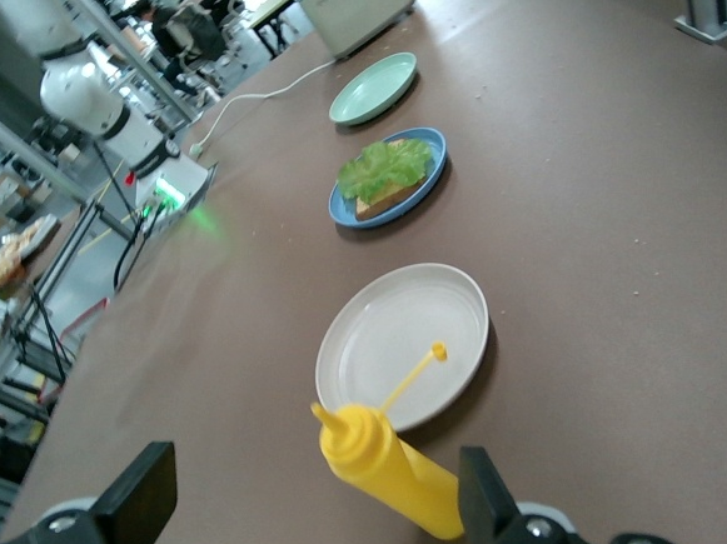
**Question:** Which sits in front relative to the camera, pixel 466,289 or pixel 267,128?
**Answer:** pixel 466,289

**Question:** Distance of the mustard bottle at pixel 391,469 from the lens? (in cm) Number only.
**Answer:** 29.7

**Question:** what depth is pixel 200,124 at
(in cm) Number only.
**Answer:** 173.3

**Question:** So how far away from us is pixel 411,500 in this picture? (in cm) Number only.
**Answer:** 31.9

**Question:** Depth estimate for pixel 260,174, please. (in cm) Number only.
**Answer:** 107.2

